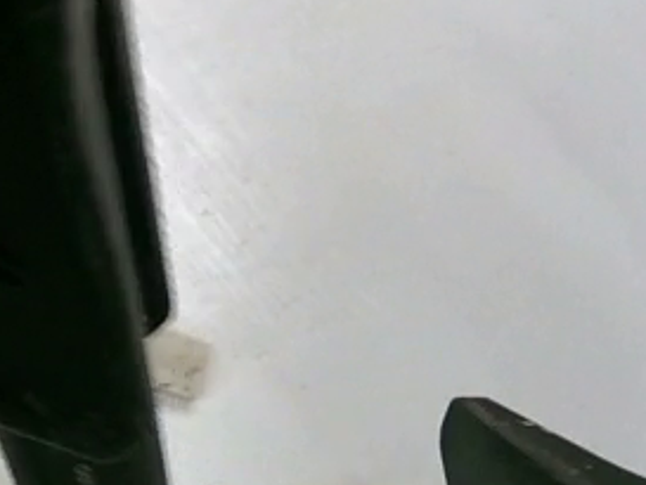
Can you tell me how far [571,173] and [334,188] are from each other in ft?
0.32

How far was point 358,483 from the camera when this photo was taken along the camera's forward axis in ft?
1.09

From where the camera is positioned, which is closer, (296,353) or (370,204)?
(296,353)

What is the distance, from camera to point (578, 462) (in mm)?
114

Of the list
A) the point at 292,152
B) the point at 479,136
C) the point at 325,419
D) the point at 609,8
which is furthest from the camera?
the point at 609,8

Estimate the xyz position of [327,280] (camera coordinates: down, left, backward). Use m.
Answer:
(0.014, -0.001, -0.349)

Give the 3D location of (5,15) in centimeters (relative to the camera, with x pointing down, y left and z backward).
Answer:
(-2.1, 2.9, -8.3)

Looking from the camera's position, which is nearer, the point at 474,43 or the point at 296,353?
the point at 296,353

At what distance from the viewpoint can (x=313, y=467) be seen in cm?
32.9

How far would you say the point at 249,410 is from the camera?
32.8 cm

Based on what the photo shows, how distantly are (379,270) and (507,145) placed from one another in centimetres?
7.6

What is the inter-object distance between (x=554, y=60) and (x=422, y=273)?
10.9 cm

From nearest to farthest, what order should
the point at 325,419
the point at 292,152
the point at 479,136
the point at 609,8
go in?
the point at 325,419, the point at 292,152, the point at 479,136, the point at 609,8

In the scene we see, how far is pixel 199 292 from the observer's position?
1.096ft

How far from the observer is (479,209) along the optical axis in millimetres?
373

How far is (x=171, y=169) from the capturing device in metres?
0.34

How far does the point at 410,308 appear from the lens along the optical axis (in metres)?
0.35

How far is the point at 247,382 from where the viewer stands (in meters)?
0.33

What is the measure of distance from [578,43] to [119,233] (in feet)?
1.08

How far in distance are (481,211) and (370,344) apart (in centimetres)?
7.0

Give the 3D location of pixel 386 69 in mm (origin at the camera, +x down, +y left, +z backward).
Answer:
(-67, -24, -378)

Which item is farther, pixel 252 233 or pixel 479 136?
pixel 479 136
